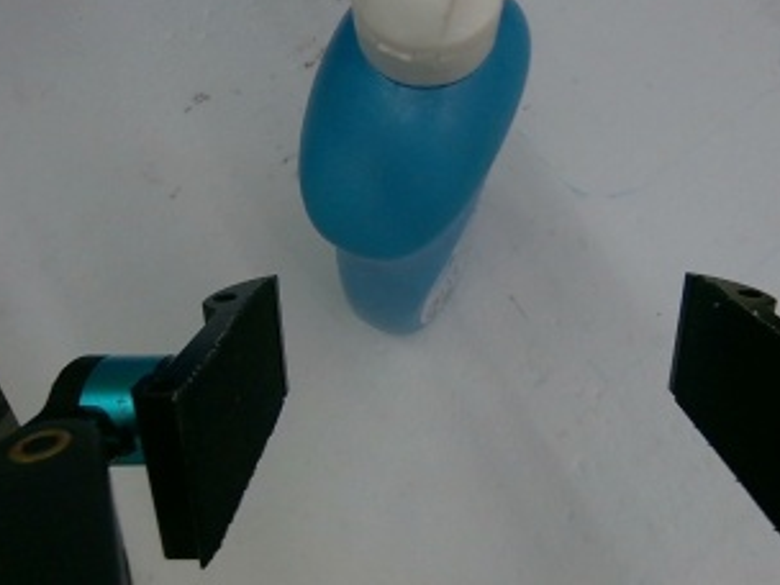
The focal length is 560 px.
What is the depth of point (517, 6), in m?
0.150
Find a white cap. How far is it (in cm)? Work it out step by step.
Location: (427, 11)
Edge pixels: (357, 28), (496, 28)
Size in the image = 496 - 357 = 139 px
Actual size ≈ 2.9 cm
Depth = focal length · actual size / size in the image = 560 · 2.9 / 139 = 11.7 cm
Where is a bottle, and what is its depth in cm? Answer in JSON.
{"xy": [427, 57], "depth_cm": 11.6}
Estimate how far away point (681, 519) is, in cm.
26.7
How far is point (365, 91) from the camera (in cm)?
12.9
